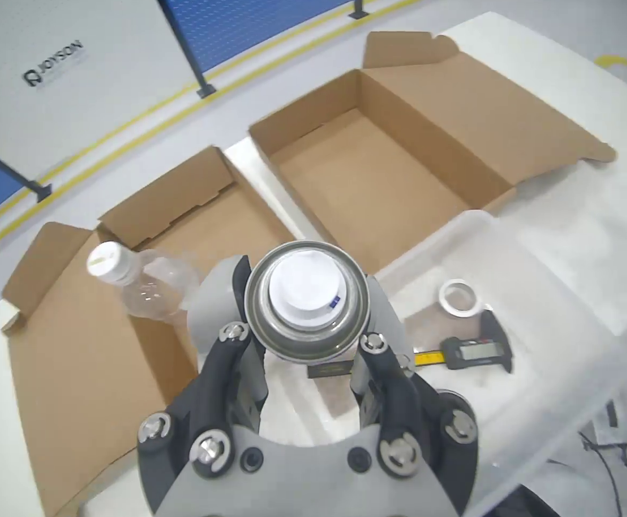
**Question:** Looking at this photo, what's the depth of the metal spray can at (307, 304)? I need it in millimeters.
**Answer:** I'd estimate 91 millimetres.

**Question:** Give the depth of the black caliper at (477, 351) relative to the camera. I need it in millimeters.
**Answer:** 279 millimetres, roughly.

**Question:** Which is farther out, pixel (300, 184) or pixel (343, 412)?
**Answer:** I think pixel (300, 184).

**Question:** what's the real distance pixel (355, 224) to the metal spray can at (307, 304)
I need it in millimeters.
**Answer:** Looks like 309 millimetres.

**Question:** camera to pixel (557, 381) longer than camera to pixel (162, 311)?
**Answer:** Yes

**Question:** How much distance separates the camera from pixel (69, 82)? I need it in millimeters.
**Answer:** It's about 1560 millimetres away.

**Question:** For the log: distance between the black caliper at (477, 351) and pixel (343, 412)? I need it in millimeters.
**Answer:** My estimate is 165 millimetres.

**Question:** how far away is pixel (355, 224) from the camera in this shot
I need it in millimeters.
**Answer:** I'd say 386 millimetres.

